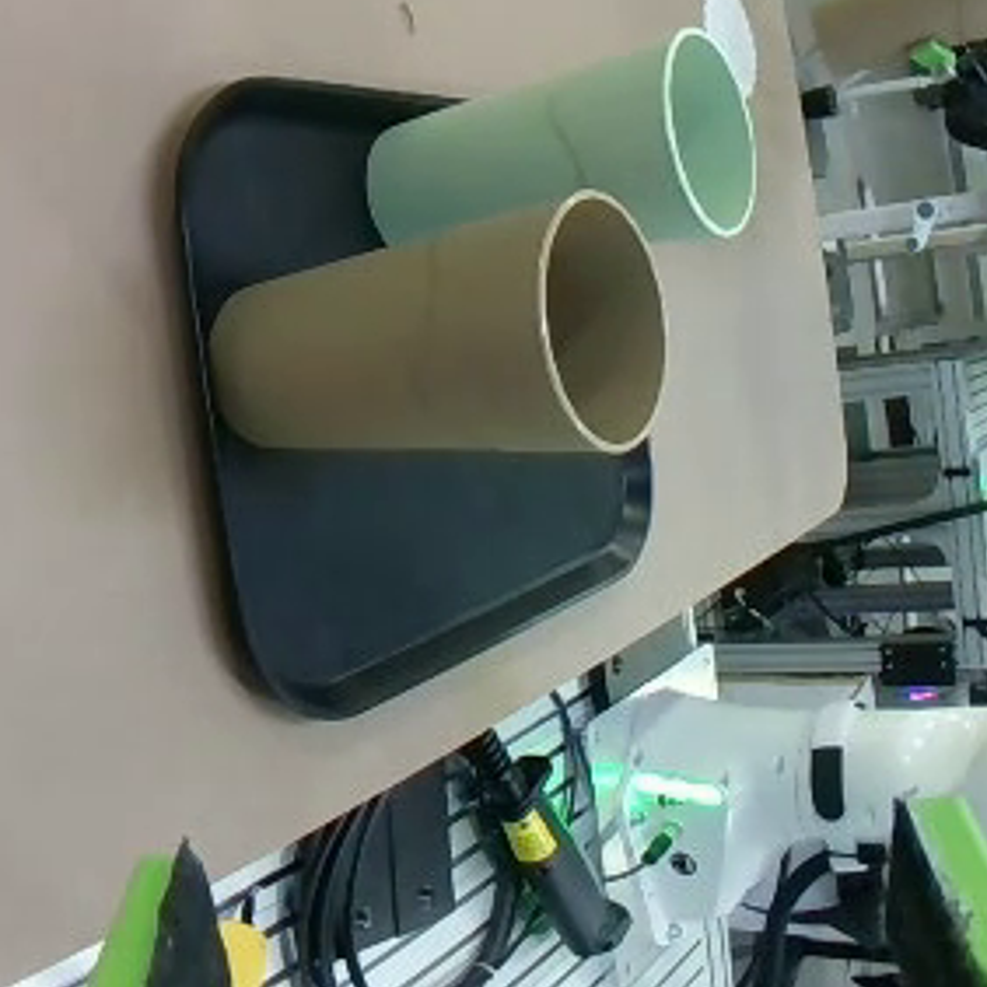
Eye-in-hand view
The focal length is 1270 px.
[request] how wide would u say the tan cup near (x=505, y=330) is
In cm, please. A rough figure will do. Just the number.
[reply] 7
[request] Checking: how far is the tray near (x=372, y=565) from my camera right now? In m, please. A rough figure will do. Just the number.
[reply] 0.55
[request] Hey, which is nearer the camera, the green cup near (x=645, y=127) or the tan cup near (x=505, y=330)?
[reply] tan cup
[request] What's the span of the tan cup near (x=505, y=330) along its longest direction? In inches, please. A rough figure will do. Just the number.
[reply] 7
